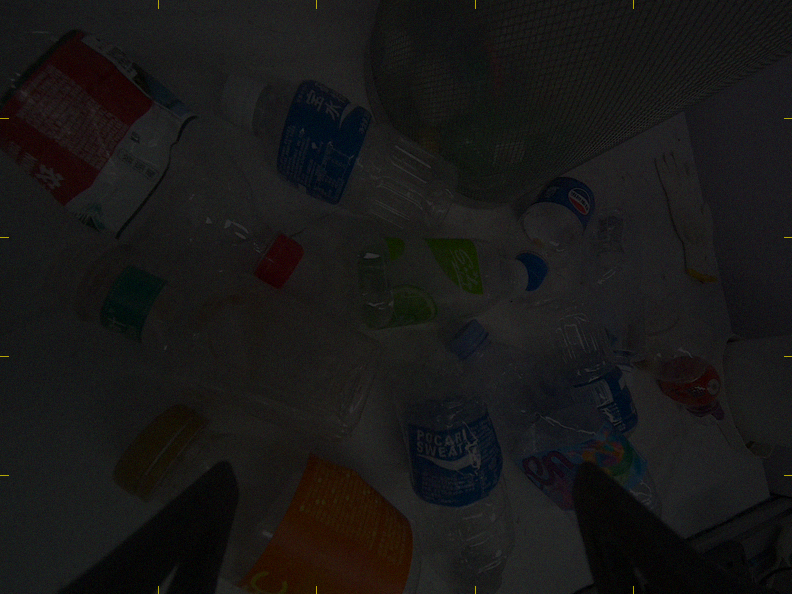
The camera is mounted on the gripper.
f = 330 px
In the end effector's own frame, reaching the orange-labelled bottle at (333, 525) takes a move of 3.6 cm left, 8.7 cm down and 4.2 cm forward.
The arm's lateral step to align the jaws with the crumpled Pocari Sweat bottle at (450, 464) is 2.8 cm right.
